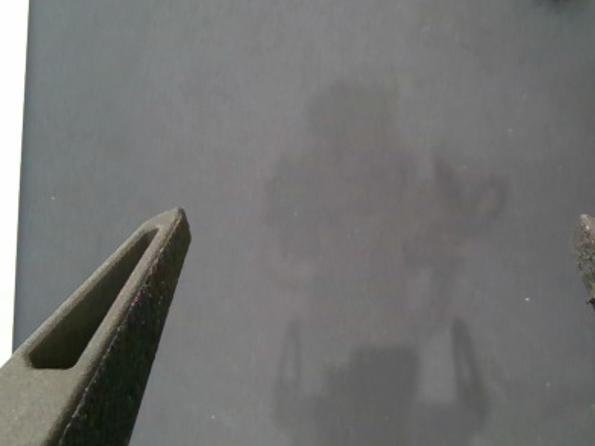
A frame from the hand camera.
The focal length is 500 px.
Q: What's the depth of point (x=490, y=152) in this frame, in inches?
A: Roughly 13.0 in from the viewpoint.
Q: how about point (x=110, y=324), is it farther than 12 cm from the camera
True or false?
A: false
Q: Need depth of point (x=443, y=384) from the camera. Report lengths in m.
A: The depth is 0.304 m.
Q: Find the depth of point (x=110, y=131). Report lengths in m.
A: Roughly 0.373 m from the viewpoint.
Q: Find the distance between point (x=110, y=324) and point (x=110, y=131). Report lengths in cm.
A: About 31.6 cm, straight-line.
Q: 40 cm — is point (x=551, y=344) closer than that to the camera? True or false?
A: true
